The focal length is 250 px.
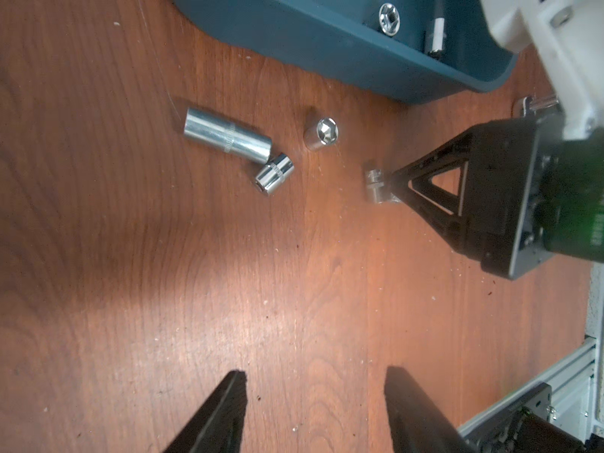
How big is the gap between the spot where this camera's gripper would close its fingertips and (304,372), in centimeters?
11.8

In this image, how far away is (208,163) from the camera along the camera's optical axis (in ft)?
0.531

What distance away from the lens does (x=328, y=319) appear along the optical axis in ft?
0.668

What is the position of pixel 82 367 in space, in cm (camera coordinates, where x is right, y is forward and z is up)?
(-11.7, 14.4, -7.1)

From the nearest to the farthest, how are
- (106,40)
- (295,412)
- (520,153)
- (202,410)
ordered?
1. (202,410)
2. (520,153)
3. (106,40)
4. (295,412)

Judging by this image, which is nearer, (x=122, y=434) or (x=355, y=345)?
(x=122, y=434)

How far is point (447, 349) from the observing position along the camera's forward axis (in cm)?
27.0

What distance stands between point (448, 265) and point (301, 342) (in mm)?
175

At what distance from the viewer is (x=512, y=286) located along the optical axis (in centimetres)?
31.8

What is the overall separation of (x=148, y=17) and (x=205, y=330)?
6.76 inches

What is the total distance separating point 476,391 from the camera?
0.300 m

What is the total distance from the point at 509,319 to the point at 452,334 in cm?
12.1

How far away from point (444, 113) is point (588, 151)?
0.157 m

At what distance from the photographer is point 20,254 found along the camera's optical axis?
13.1 cm

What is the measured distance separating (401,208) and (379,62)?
0.119 metres

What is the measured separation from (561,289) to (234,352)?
52.3 cm

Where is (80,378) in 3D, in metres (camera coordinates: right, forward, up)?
(-0.119, 0.144, -0.077)

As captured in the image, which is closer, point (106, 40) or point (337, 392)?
point (106, 40)

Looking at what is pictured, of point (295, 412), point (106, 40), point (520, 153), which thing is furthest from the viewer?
point (295, 412)

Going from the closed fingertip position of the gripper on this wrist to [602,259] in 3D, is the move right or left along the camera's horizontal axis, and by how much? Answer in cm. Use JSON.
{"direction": "right", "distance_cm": 12.1}

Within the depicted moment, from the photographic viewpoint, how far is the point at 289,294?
7.41 inches

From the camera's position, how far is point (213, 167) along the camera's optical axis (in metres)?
0.163

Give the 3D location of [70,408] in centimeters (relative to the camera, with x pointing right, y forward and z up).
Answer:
(-12.3, 14.3, -9.1)

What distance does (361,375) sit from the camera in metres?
0.220

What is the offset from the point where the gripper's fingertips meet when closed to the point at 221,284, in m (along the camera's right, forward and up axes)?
(-0.059, 0.075, 0.016)

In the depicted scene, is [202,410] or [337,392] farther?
[337,392]

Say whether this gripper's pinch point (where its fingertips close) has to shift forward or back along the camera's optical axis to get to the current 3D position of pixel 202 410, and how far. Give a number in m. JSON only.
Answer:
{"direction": "back", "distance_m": 0.021}
